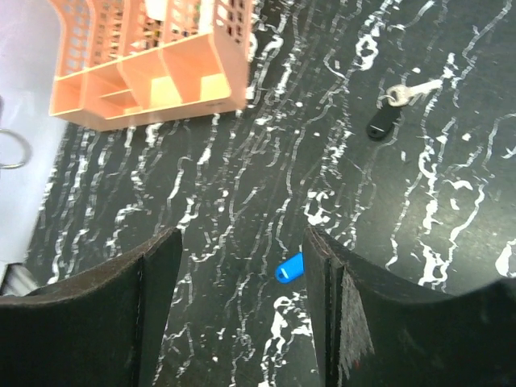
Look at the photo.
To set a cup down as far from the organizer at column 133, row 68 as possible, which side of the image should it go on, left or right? right
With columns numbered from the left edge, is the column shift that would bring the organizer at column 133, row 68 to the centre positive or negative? positive
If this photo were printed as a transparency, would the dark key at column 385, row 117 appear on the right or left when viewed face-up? right
